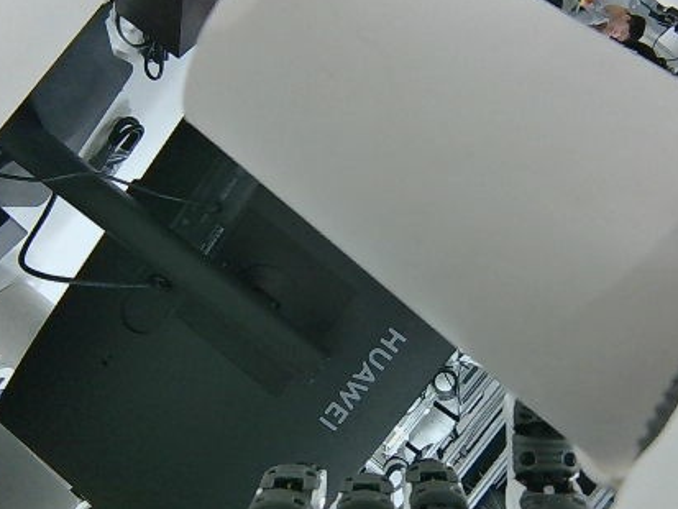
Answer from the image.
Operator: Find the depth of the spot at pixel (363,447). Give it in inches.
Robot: approximately 26.0 in
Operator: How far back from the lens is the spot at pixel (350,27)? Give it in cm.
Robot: approximately 13.3 cm
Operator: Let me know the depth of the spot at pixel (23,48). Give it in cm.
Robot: approximately 47.6 cm
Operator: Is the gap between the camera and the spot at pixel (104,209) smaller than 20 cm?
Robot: no
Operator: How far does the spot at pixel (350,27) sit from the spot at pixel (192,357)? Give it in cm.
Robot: approximately 58.4 cm
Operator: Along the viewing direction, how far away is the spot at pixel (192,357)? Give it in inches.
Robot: approximately 27.0 in
